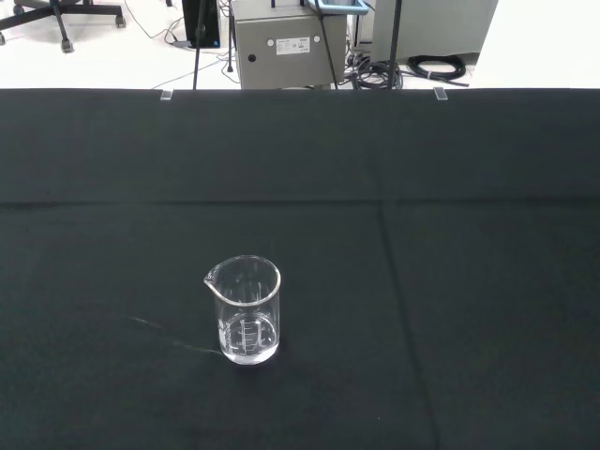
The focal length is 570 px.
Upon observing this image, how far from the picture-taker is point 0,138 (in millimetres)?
916

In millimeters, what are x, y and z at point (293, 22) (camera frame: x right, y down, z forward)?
(-30, -709, 1998)

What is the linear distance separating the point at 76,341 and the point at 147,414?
0.127 meters

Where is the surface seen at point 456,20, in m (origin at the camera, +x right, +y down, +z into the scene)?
(0.665, -0.894, 2.505)

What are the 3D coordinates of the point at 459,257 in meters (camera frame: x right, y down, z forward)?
(0.198, 0.040, 0.724)

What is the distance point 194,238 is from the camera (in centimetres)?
74.3

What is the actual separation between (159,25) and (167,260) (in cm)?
256.7

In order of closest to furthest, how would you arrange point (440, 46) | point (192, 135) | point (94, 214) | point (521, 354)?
point (521, 354) → point (94, 214) → point (192, 135) → point (440, 46)

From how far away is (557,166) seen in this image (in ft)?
2.891

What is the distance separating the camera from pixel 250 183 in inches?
32.97

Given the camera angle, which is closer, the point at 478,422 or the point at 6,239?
the point at 478,422

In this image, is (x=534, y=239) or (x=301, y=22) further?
(x=301, y=22)

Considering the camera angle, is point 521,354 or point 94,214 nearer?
point 521,354

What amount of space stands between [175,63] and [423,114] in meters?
1.911

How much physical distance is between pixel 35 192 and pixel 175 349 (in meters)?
0.361

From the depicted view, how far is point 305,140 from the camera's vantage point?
0.928m

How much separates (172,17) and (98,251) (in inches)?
104.02

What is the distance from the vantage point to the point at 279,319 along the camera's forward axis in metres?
0.643

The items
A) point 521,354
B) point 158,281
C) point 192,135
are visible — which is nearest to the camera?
point 521,354

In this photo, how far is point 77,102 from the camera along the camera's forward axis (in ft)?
3.304

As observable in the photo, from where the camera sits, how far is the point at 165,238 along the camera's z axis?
0.742 metres

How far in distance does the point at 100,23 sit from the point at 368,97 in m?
2.385

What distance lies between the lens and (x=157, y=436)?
0.534 metres
